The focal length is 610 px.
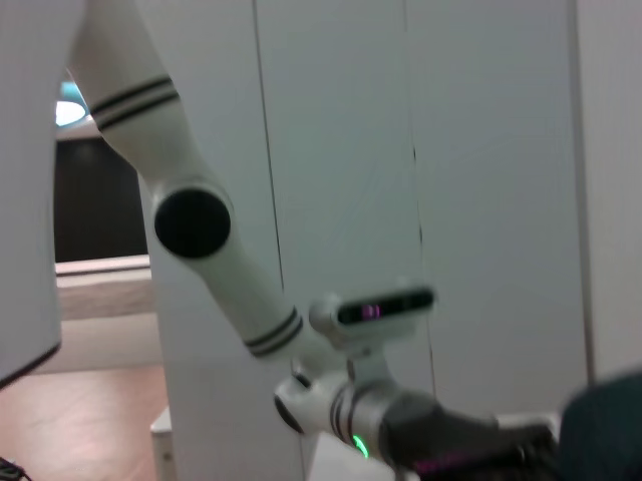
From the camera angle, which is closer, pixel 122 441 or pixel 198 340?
pixel 198 340

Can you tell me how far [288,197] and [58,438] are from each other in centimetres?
191.2

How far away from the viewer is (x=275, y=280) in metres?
1.610

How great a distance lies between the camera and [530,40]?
1378 mm

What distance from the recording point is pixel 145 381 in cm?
351.1

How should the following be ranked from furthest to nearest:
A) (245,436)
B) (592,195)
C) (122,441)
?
(122,441)
(245,436)
(592,195)

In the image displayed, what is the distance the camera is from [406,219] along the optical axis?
1525 millimetres

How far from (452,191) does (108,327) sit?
13.053 ft

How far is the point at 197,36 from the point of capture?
1545 millimetres

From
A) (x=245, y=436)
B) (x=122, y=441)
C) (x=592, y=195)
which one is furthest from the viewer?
(x=122, y=441)

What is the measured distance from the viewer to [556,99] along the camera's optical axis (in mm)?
1407

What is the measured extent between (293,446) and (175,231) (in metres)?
1.346

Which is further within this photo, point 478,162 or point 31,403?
point 31,403

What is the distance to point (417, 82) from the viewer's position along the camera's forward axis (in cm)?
146.1

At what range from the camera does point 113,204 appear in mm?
5633

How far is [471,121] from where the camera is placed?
4.783ft

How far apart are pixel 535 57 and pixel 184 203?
1.159 metres

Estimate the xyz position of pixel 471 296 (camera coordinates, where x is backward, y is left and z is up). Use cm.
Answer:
(-152.1, -36.0, -13.2)

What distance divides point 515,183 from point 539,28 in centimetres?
35.1

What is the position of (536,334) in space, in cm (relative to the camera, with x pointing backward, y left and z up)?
(-150.7, -51.3, -22.4)

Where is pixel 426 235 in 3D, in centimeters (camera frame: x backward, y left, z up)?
(-152.1, -24.8, 1.9)

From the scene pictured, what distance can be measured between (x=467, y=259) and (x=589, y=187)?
31.9 cm

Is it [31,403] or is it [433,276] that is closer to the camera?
[433,276]
